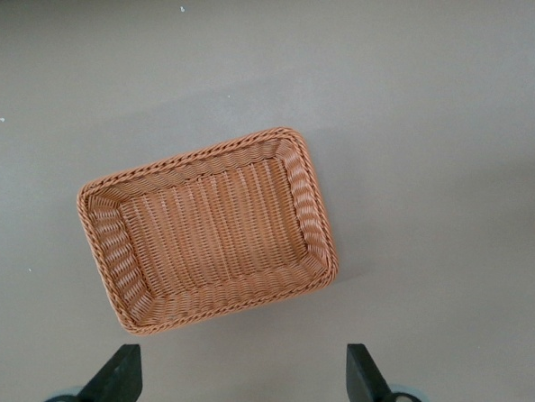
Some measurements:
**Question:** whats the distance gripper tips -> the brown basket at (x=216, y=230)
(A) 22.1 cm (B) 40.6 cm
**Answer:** B

